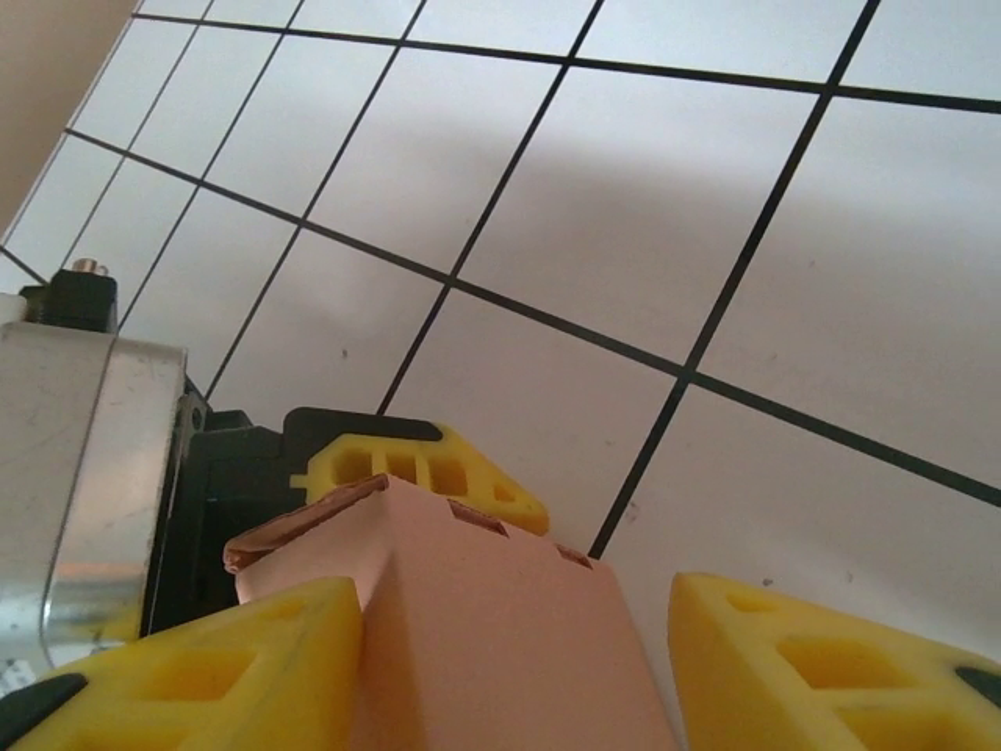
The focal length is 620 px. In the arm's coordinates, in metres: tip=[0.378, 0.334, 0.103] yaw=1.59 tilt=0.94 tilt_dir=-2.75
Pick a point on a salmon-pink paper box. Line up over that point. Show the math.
Salmon-pink paper box: at (502, 648)
Going straight down, the gripper lands at: (663, 617)
Gap right in the image ≈ -0.009 m
Gap up in the image ≈ -0.006 m
Image right, in the arm's axes = (cos(yaw), sin(yaw)) = (cos(1.59), sin(1.59)) = (-0.019, 1.000)
Image up, in the arm's axes = (-sin(yaw), cos(yaw)) = (-1.000, -0.019)
Move = gap right × image right + gap up × image up = -0.009 × (-0.019, 1.000) + (-0.006) × (-1.000, -0.019) = (0.006, -0.009) m
New position = tip + move = (0.378, 0.334) + (0.006, -0.009) = (0.384, 0.325) m
Distance to move = √(0.006² + (-0.009)²) = 0.011 m
Lined up before moving (within 0.02 m)? 0.011 < 0.02, so yes
